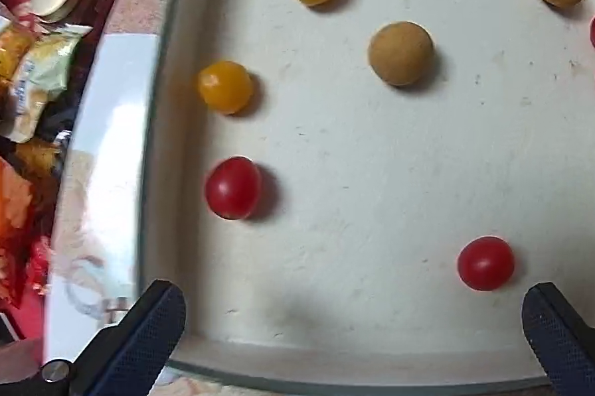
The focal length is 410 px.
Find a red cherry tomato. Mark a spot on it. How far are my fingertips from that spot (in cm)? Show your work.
Where the fingertips would meet: at (351, 273), depth: about 13.1 cm
Red cherry tomato: at (232, 184), depth: about 14.5 cm
Ahead = object depth - fingertip depth = 14.5 - 13.1 = 1.4 cm
Right of the fingertips: about -4.3 cm
Down from the fingertips: about -2.8 cm
Straight-line distance = sqrt(ahead^2 + right^2 + down^2) = sqrt(1.4^2 + (-4.3)^2 + (-2.8)^2) = 5.3 cm
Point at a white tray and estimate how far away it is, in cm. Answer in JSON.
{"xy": [335, 292], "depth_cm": 15.6}
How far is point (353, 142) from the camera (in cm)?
16.4
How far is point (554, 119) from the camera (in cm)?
16.4
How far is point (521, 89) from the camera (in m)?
0.166
